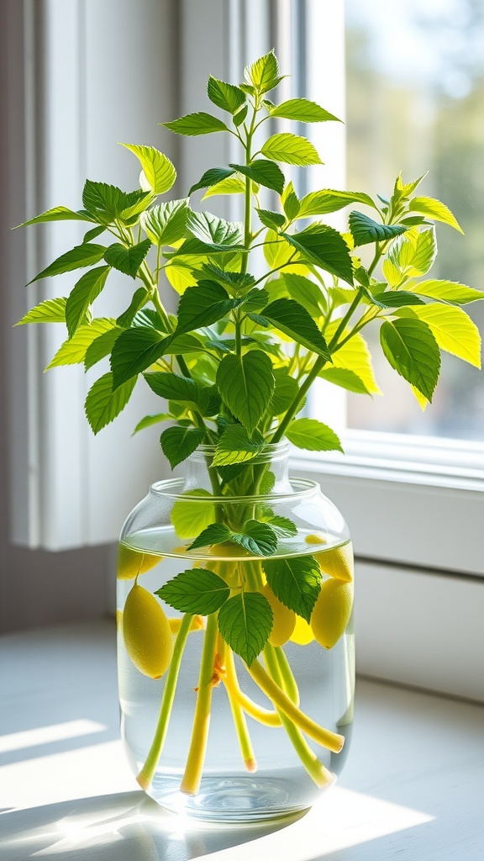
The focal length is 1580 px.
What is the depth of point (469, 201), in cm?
124.6
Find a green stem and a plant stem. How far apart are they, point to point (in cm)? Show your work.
Green stem: pixel (165, 706), depth ≈ 93.5 cm
Plant stem: pixel (201, 711), depth ≈ 92.6 cm
Offset across the image ≈ 2.1 cm
Depth offset = 93.5 - 92.6 = 0.9 cm
Total distance = √(offset across the image² + depth offset²) = √(2.1² + 0.9²) = 2.3 cm
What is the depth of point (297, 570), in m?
0.890
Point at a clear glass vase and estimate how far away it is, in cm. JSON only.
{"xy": [202, 680], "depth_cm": 92.6}
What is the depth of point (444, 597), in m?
1.212
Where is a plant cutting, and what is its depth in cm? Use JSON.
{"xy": [232, 429], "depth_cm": 90.3}
